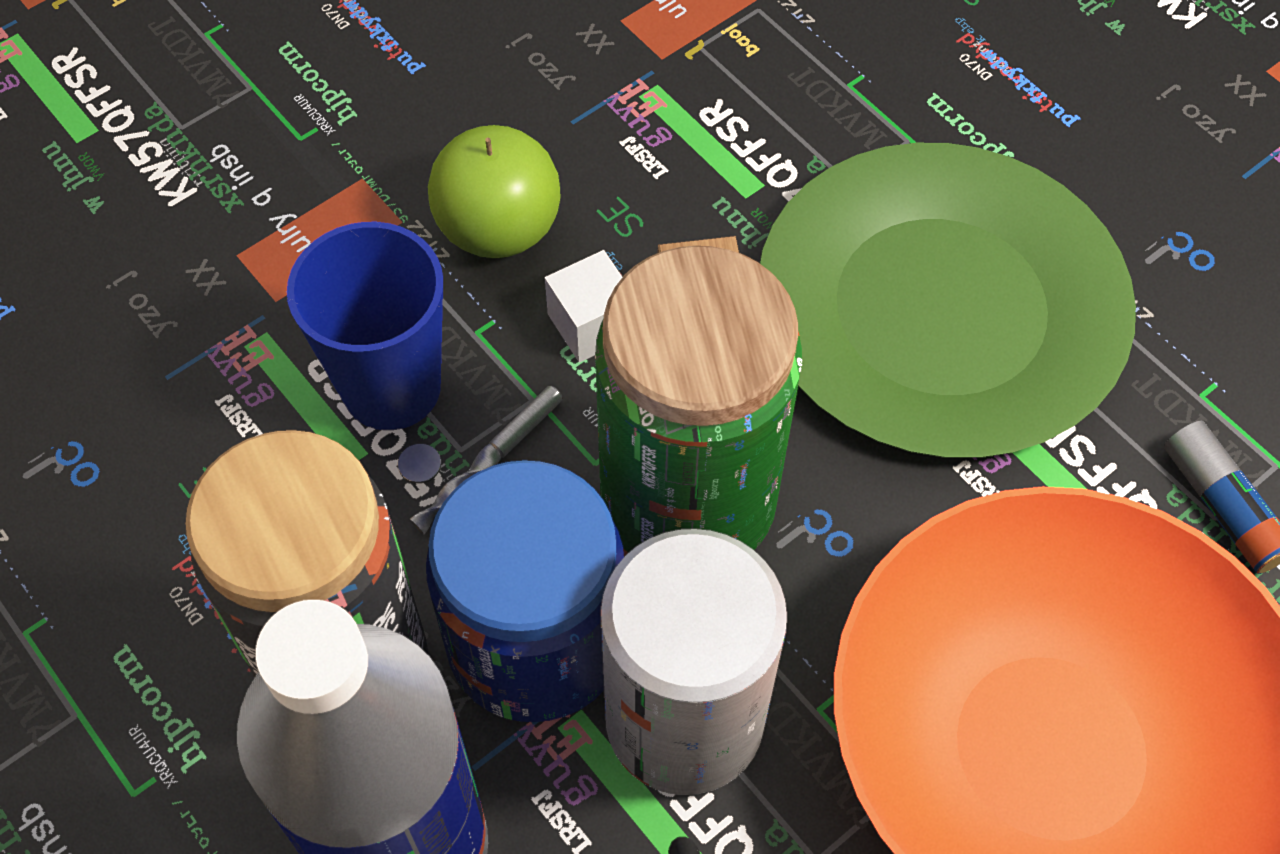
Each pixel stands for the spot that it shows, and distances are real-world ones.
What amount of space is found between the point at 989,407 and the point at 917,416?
3.4cm

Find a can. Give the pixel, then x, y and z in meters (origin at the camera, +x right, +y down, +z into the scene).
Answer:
(690, 658), at (0.018, 0.081, 0.564)

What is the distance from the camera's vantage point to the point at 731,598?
0.575 meters

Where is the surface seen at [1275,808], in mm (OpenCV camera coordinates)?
(247, 148, 629)

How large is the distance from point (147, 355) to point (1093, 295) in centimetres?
44.9

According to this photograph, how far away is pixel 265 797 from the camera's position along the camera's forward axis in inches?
19.95

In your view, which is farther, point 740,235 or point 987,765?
point 740,235

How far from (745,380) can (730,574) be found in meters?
0.070

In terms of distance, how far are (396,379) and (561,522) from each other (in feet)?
0.420

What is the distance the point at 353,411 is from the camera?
0.737 metres

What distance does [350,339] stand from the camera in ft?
2.446

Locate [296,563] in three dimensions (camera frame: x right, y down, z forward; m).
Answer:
(-0.116, 0.046, 0.548)

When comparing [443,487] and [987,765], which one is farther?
[443,487]

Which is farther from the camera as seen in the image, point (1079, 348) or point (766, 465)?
point (1079, 348)

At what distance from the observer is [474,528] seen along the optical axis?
61.0 centimetres

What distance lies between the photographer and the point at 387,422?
737 millimetres

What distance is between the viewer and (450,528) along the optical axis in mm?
610

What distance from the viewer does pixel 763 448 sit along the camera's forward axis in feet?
2.039
